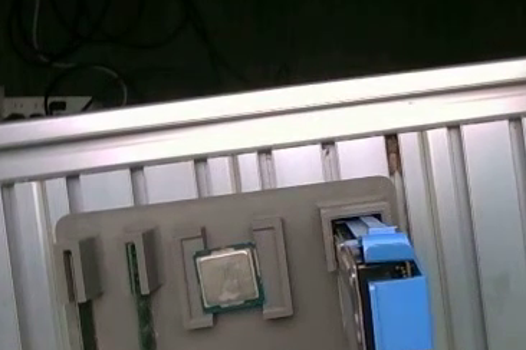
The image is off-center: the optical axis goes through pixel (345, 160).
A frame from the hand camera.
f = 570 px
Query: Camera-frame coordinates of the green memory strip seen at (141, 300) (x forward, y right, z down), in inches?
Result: (12.8, -4.6, 3.1)
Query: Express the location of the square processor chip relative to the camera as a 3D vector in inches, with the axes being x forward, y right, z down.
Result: (13.1, -2.7, 2.6)
